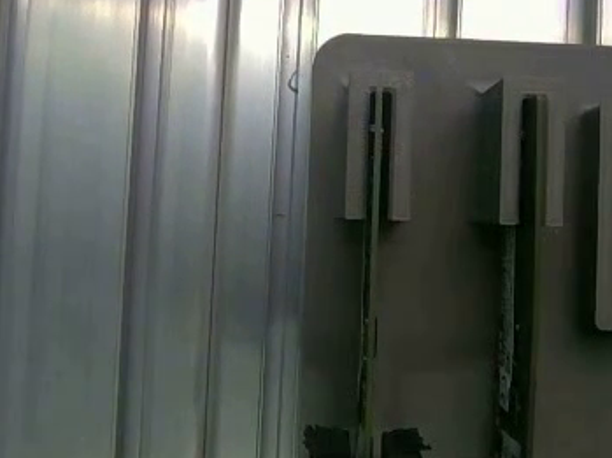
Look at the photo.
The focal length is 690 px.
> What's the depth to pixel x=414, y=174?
0.182 meters
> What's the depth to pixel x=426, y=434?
0.182 meters
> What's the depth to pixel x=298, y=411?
0.189 meters
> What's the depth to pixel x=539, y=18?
0.188 meters
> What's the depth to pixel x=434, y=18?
0.189 meters
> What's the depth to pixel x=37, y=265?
0.192 meters
